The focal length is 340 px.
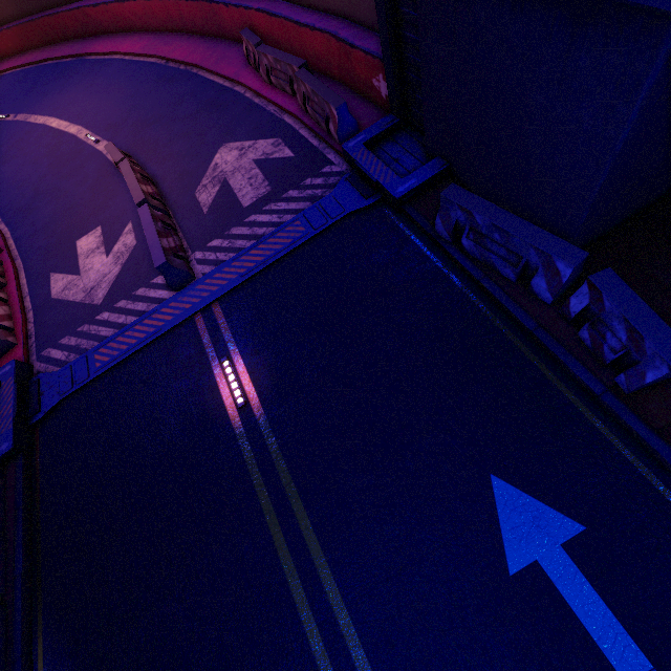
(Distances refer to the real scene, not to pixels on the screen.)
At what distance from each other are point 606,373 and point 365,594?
4614mm

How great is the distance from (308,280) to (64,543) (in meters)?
6.90

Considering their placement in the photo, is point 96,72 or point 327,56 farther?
point 96,72

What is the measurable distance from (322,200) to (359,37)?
4190mm

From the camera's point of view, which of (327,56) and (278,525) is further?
(327,56)

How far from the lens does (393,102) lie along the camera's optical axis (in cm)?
783

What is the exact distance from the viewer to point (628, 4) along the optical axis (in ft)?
9.34

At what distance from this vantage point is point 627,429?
4559 mm

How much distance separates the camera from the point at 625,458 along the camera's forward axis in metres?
4.48

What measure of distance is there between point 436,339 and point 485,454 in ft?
6.55

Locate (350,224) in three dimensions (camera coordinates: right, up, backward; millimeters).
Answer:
(346, 2520, -7645)

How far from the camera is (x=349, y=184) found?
316 inches

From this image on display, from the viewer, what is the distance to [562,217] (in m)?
5.14

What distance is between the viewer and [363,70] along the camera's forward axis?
854cm

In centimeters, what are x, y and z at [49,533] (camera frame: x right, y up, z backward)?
(-554, -383, -650)

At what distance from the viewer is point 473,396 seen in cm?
535

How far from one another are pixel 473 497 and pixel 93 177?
15327 millimetres

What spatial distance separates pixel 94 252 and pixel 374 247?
8.67 meters

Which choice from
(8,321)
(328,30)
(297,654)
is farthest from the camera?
(8,321)

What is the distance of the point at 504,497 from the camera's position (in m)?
4.68

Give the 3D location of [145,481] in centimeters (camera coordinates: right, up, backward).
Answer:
(-362, -278, -638)

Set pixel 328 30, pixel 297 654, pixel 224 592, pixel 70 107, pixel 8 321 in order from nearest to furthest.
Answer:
pixel 297 654, pixel 224 592, pixel 328 30, pixel 8 321, pixel 70 107

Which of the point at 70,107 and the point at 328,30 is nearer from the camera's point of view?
the point at 328,30
